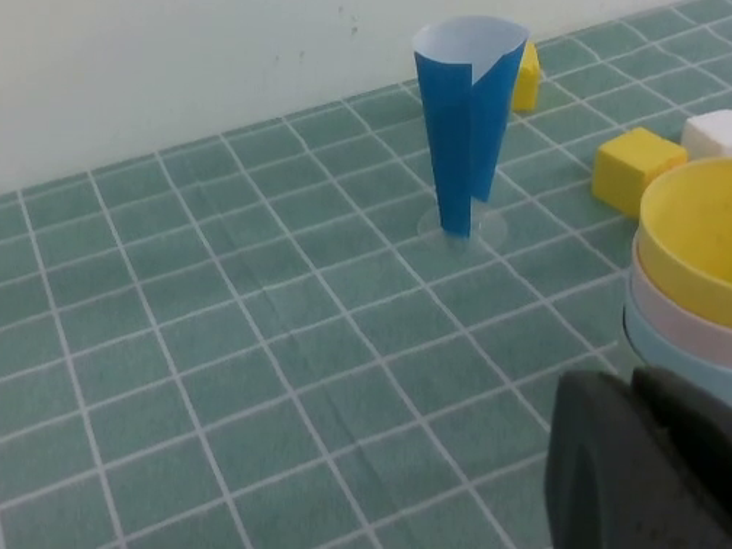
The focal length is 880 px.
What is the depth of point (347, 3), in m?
0.66
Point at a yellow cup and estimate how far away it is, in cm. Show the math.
Location: (693, 208)
Opposite edges: (692, 163), (692, 311)
Apparent size = 311 − 163 = 148 px
True size ≈ 5.7 cm
Depth = focal length × true size ÷ apparent size = 880 × 5.7 ÷ 148 = 33.9 cm
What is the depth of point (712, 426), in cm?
9.6
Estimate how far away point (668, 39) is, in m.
0.72
